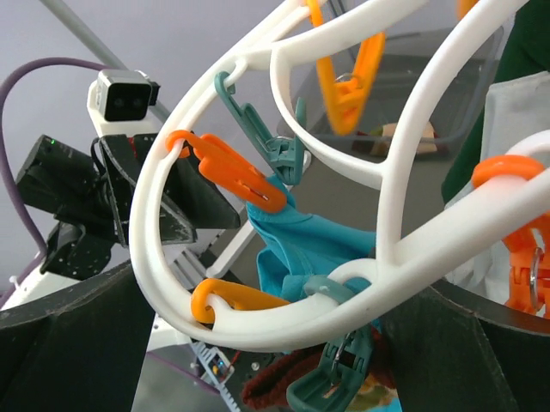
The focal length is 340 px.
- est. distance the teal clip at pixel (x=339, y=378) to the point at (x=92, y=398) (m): 0.074
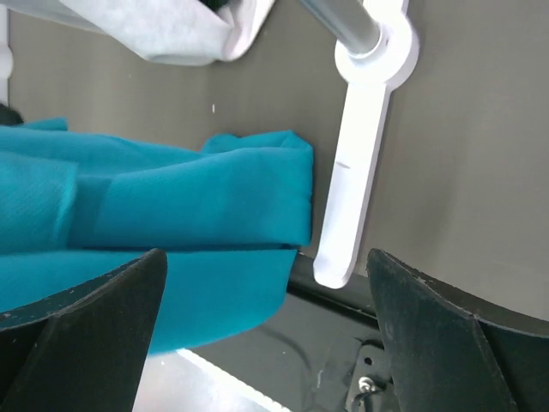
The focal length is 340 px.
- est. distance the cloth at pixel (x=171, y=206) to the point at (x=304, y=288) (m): 0.169
